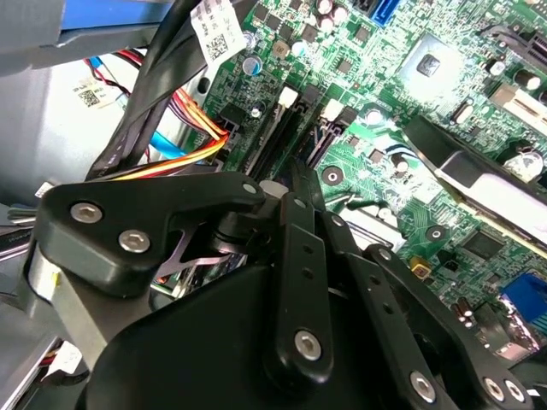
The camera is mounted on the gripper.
need distance pixel <38, 352> to the white end latch at <332, 108>
Answer in a sentence.
The distance of pixel <38, 352> from the white end latch at <332, 108> is about 180 millimetres.

Which one is more in the foreground, pixel <169, 388> or the white end latch at <332, 108>? Answer in a sentence.
Pixel <169, 388> and the white end latch at <332, 108> differ in depth, and the closer of them is pixel <169, 388>.

Determine whether pixel <20, 231> or pixel <385, 295> is closer to the camera. Answer in a sentence.
Of pixel <20, 231> and pixel <385, 295>, the one in front from the camera's view is pixel <385, 295>.

i need the depth for pixel <391, 151>
Tell me briefly.
The camera sees pixel <391, 151> at a depth of 180 millimetres.

Tell me the distance between the camera and pixel <38, 352>. Answer in a sentence.
From where the picture was taken, pixel <38, 352> is about 160 millimetres away.

Range to pixel <262, 235>? Tell me briefly.
The camera sees pixel <262, 235> at a depth of 114 millimetres.

Is pixel <25, 289> less than 40 millimetres away from where the picture was taken? Answer yes or no.
no

